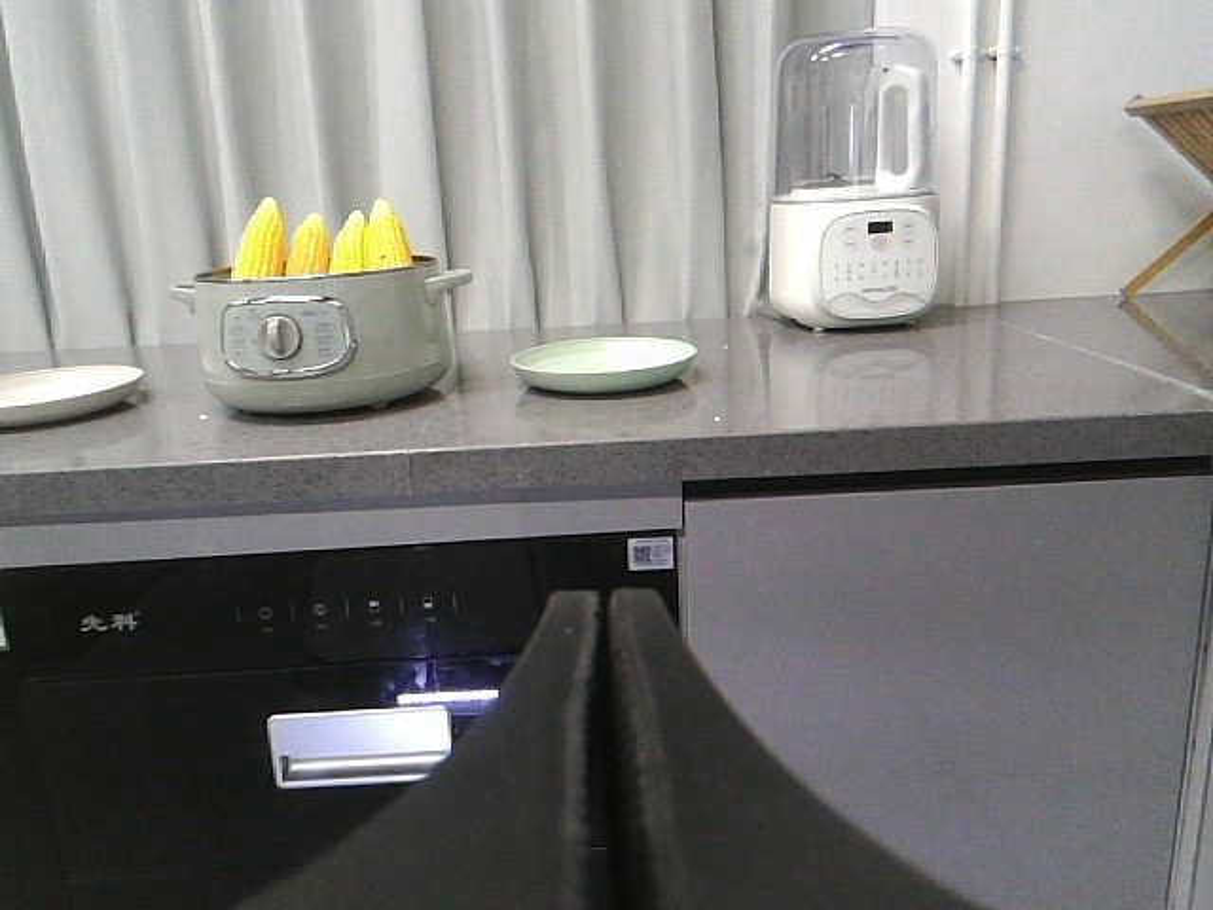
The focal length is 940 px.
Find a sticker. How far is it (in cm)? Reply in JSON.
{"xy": [651, 554], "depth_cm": 81.7}
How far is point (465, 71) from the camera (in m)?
1.315
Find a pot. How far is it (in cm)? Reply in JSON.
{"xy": [317, 342], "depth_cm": 84.9}
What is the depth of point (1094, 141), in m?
1.332
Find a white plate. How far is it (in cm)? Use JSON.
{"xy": [554, 374], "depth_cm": 91.1}
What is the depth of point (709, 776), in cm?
7.7
